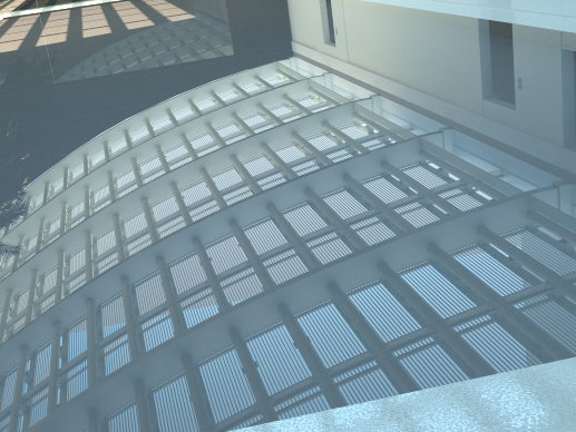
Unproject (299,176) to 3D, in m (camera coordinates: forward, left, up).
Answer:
(6.90, -0.08, 0.27)

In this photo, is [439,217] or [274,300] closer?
[274,300]

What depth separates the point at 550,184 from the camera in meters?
5.86

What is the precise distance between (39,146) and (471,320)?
6.37 meters

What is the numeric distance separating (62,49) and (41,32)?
6.03 m

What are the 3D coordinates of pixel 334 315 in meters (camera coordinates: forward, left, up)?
(4.30, -0.21, -0.44)

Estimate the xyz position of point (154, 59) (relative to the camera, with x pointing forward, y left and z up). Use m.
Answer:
(15.58, 2.08, 2.41)

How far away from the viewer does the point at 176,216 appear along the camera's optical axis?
630 cm

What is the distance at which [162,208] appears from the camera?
21.5ft

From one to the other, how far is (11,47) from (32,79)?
7319 mm

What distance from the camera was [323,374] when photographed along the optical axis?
3.72 meters

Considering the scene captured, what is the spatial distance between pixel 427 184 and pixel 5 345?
2.93 metres

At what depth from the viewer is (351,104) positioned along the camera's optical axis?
9400 millimetres

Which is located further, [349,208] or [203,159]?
[203,159]

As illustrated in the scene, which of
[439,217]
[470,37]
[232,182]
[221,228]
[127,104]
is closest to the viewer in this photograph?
[439,217]

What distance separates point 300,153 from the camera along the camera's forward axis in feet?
25.0

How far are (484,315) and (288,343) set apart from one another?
2.74ft

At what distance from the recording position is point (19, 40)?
77.6ft

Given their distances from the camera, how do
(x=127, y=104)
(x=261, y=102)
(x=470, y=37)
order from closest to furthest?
(x=261, y=102)
(x=127, y=104)
(x=470, y=37)

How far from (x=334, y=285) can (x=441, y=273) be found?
51 centimetres

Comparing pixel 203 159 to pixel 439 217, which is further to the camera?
pixel 203 159

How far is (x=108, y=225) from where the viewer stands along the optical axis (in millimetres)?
6316

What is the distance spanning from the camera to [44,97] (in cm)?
1297
